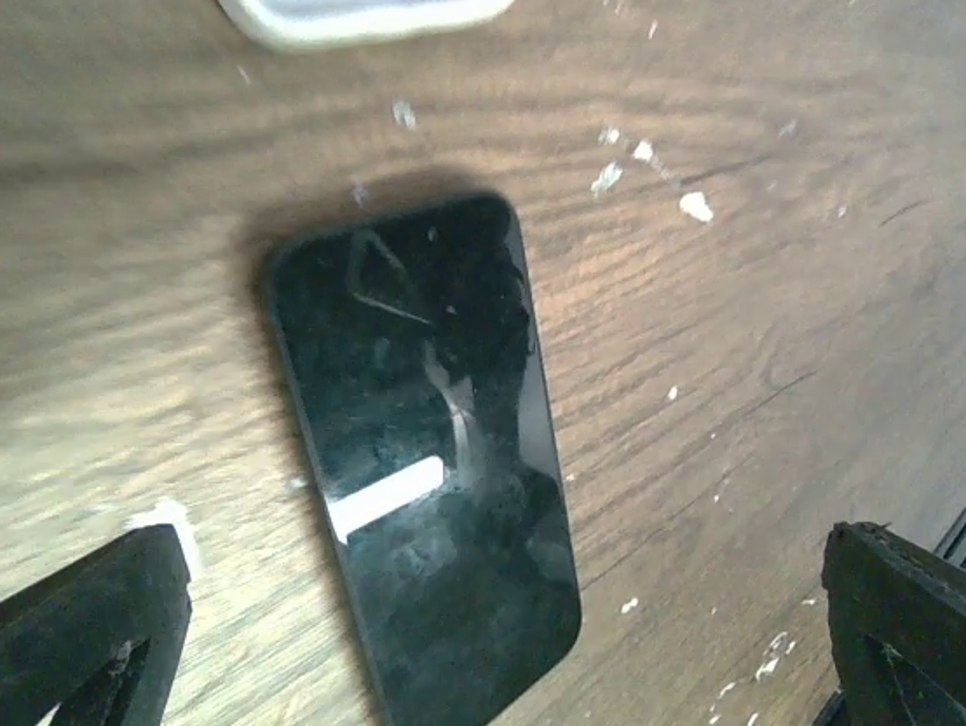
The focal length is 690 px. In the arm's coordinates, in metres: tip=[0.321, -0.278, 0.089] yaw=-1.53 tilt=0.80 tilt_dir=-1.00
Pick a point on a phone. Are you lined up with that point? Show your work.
Phone: pixel (405, 313)
Where the gripper would land if it went straight down: (273, 457)
Offset right in the picture ~ 0.031 m
Offset up in the picture ~ 0.031 m
Picture right, in the arm's axes = (cos(yaw), sin(yaw)) = (cos(-1.53), sin(-1.53)) = (0.041, -0.999)
Picture up, in the arm's axes = (-sin(yaw), cos(yaw)) = (0.999, 0.041)
Move = offset right * picture right + offset up * picture up = 0.031 * (0.041, -0.999) + 0.031 * (0.999, 0.041) = (0.032, -0.030) m
Target = tip + move = (0.321, -0.278) + (0.032, -0.030) = (0.353, -0.308) m
Length of the move = sqrt(0.032**2 + (-0.030)**2) = 0.044 m
Lined up (within 0.02 m)? 0.044 >= 0.02, so no
